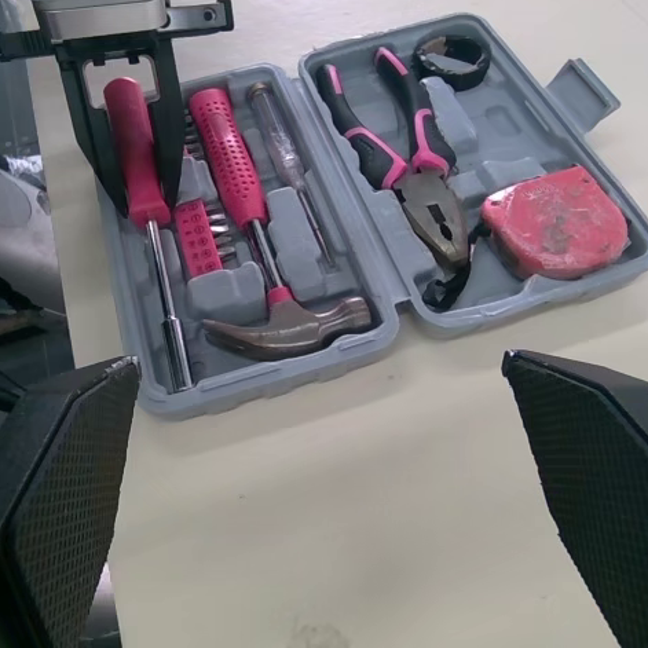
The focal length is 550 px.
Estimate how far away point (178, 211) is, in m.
0.279
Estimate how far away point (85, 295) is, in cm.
27.7
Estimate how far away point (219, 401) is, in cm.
23.0
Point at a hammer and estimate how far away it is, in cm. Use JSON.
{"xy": [295, 332], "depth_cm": 24.0}
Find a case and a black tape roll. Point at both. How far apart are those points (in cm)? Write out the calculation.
Case: pixel (512, 131), depth ≈ 29.9 cm
Black tape roll: pixel (460, 48), depth ≈ 33.5 cm
Difference across the image ≈ 6.5 cm
Depth difference = 33.5 - 29.9 = 3.6 cm
Total distance = √(difference across the image² + depth difference²) = √(6.5² + 3.6²) = 7.4 cm
